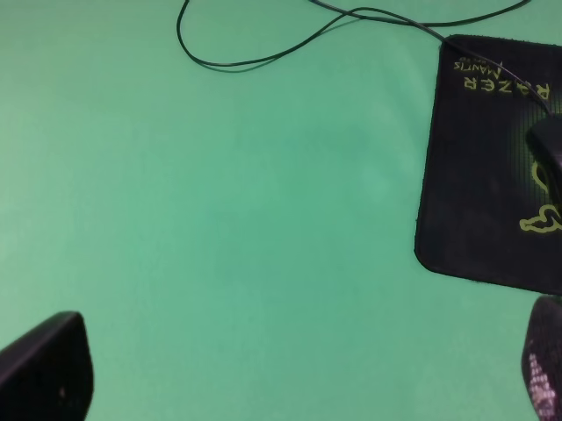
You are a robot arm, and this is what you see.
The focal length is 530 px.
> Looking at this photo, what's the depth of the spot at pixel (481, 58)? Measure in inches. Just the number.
18.7
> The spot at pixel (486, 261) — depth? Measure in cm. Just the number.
37.5
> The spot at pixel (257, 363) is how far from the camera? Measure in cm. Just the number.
34.5
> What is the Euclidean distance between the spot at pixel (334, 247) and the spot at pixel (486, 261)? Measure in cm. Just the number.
10.6
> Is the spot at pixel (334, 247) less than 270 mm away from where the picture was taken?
no
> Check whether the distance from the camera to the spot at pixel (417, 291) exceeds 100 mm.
yes
